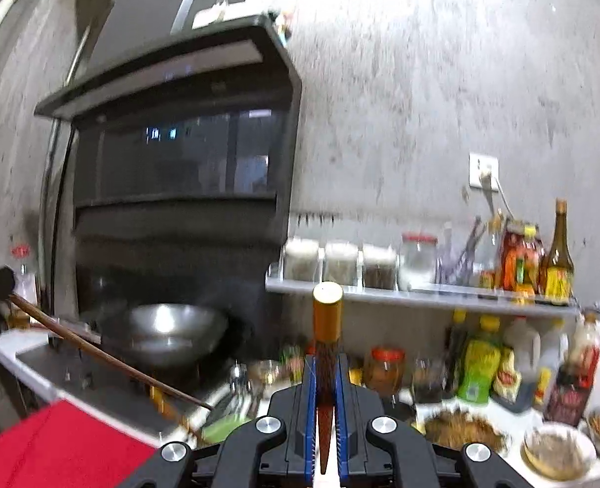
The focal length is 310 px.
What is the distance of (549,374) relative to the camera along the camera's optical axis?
0.533 metres

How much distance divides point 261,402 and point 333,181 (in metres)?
0.594

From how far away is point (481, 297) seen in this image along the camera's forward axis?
23.86 inches

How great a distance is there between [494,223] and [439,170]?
0.204 metres

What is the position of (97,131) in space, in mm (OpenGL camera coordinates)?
(-762, 452, -912)

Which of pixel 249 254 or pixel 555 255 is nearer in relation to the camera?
pixel 555 255

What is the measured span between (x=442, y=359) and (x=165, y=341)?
776 millimetres

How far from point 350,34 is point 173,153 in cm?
65.2

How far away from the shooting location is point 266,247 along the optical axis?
836 millimetres

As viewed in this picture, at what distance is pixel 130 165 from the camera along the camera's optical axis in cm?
89.2

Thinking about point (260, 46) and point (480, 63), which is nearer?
point (260, 46)

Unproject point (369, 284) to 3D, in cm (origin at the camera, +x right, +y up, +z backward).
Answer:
(15.9, -9.2, -68.6)

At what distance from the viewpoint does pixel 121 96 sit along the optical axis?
0.764 metres

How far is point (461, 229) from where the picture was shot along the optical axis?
719 millimetres

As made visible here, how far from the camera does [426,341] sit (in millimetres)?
738

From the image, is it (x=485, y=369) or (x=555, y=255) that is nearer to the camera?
(x=555, y=255)

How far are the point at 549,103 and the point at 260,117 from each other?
34.65 inches

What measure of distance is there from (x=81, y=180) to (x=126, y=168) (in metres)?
0.275

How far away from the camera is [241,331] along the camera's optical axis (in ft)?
2.825

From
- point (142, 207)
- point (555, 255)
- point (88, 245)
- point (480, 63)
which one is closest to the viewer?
point (555, 255)

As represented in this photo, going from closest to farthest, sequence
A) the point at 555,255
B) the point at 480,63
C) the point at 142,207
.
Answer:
the point at 555,255
the point at 480,63
the point at 142,207

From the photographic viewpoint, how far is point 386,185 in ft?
2.526

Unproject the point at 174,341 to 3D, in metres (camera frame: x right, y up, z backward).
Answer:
(-0.374, -0.274, -0.812)
